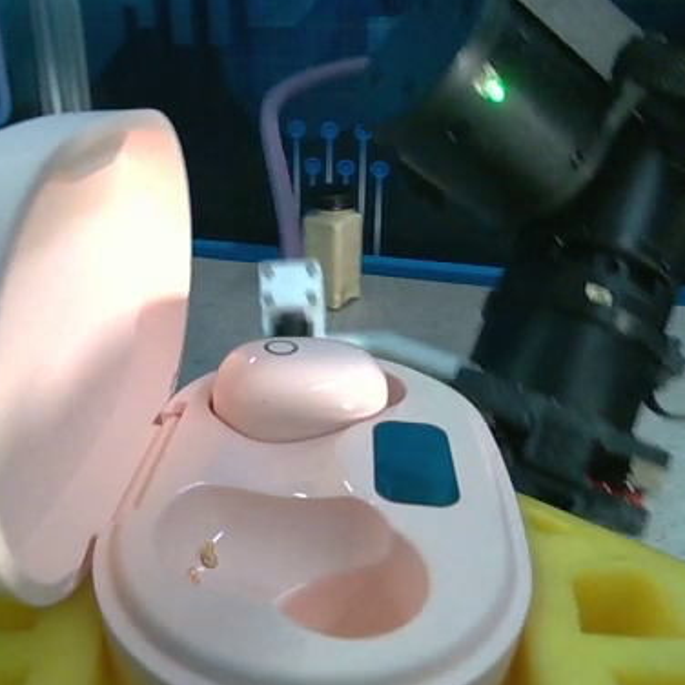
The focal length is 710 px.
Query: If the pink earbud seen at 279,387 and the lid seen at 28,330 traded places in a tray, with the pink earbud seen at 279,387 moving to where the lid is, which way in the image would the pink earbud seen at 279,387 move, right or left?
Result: left
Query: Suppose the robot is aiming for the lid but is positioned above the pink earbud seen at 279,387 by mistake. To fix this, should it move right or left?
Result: left
